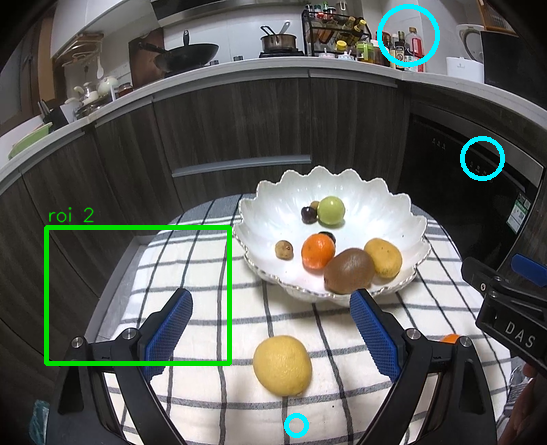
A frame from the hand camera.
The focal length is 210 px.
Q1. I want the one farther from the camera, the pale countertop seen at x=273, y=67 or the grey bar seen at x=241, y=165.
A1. the grey bar

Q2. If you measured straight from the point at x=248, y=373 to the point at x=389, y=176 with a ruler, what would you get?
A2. 92.5 cm

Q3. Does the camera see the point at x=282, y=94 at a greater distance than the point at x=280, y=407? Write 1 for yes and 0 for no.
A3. 1

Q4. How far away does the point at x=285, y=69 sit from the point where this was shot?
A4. 55.9 cm

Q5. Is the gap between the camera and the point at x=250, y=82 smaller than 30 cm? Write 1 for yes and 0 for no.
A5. 0

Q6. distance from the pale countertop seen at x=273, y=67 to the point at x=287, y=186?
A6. 49.2 cm

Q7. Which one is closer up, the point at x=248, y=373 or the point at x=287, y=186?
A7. the point at x=248, y=373

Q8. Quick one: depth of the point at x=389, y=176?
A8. 81.1 cm

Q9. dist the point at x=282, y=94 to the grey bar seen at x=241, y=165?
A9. 31.8 cm

